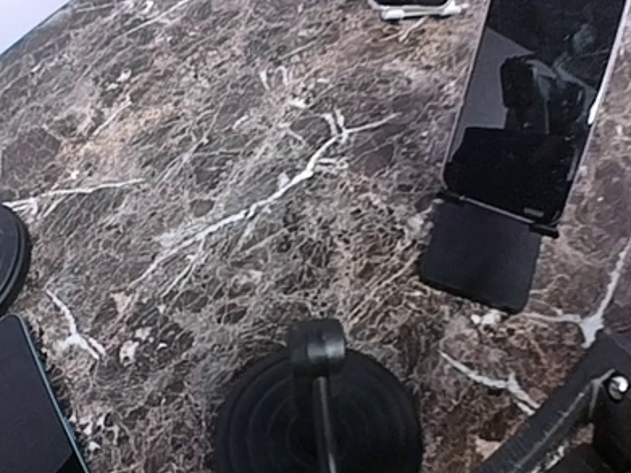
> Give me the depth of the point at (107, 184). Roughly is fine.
approx. 397mm
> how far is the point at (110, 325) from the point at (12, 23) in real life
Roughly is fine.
approx. 406mm
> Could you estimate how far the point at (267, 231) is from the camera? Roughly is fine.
approx. 365mm
